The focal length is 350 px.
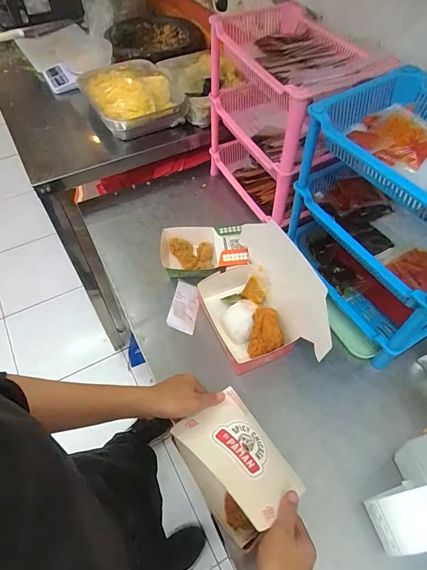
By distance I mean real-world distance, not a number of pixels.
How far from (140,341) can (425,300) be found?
18.37 inches

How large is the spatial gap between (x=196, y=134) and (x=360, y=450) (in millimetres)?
783

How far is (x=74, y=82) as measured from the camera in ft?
3.199

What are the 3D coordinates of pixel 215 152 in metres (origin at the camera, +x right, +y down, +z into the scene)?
(0.004, -0.330, 0.885)

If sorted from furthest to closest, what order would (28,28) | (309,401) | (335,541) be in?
(28,28) → (309,401) → (335,541)

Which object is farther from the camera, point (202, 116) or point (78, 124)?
point (78, 124)

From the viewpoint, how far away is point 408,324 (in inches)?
20.81

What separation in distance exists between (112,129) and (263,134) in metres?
0.367

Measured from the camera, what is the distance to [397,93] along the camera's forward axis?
53.7 centimetres

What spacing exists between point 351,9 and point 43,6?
1090mm

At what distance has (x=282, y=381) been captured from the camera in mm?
616

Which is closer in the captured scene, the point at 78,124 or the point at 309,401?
the point at 309,401

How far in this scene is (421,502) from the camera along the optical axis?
0.451 meters

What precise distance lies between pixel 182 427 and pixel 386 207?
502mm

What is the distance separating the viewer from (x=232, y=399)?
524 mm

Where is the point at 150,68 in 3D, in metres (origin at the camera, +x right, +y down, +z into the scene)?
(-0.176, -0.595, 0.975)

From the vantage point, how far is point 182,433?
46.5 cm

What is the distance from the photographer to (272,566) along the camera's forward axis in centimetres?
35.2

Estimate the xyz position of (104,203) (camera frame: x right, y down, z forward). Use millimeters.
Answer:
(-278, -207, 890)

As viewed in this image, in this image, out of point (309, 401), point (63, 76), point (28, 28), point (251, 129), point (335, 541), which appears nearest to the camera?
point (335, 541)

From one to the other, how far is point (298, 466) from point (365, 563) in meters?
0.140

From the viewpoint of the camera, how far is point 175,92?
0.895 metres

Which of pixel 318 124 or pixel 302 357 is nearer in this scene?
pixel 318 124
